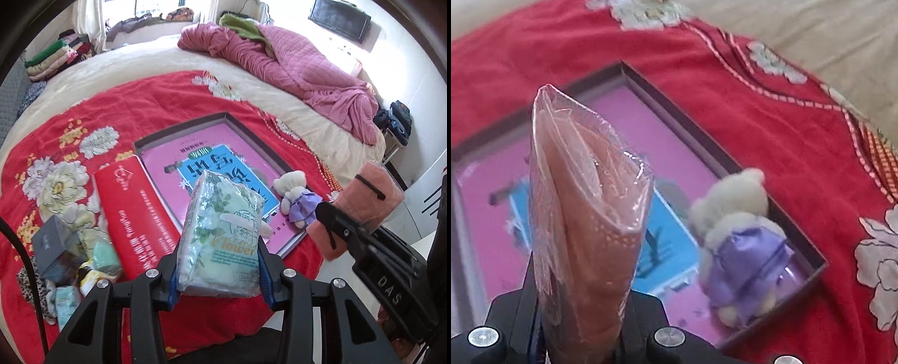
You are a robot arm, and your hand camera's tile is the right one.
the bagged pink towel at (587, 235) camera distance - 2.6 in
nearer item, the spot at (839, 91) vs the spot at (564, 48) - the spot at (839, 91)
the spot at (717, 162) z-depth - 12.2 in
